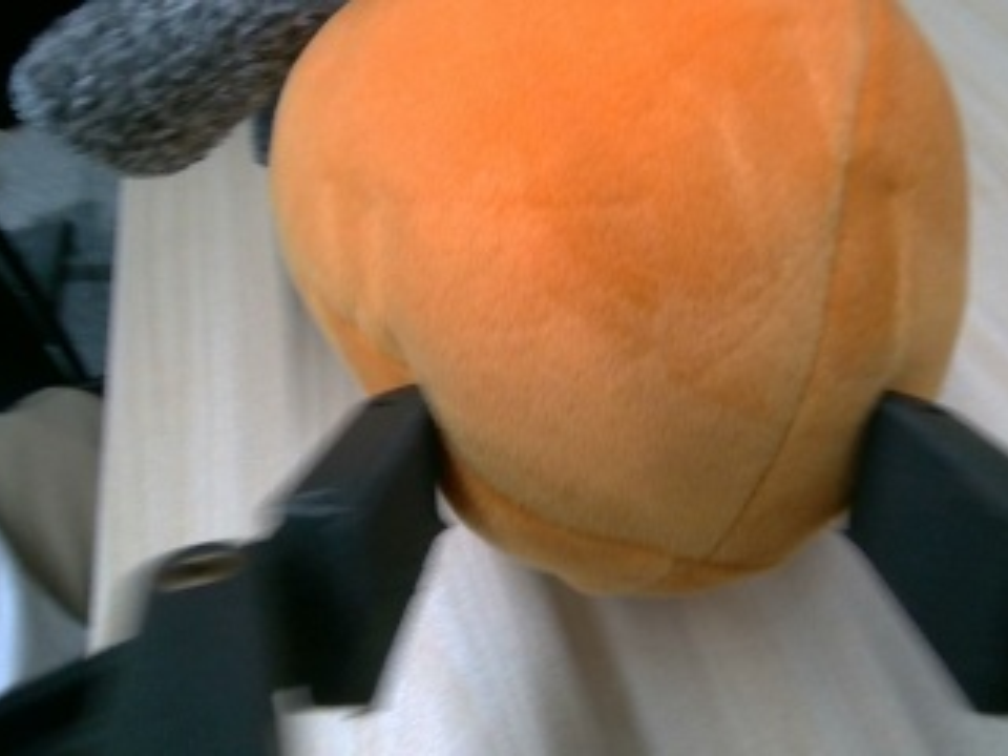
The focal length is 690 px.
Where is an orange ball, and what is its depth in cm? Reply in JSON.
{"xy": [618, 269], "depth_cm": 7.5}
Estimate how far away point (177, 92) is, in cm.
13.0
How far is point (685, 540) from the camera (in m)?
0.08
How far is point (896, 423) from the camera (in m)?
0.08
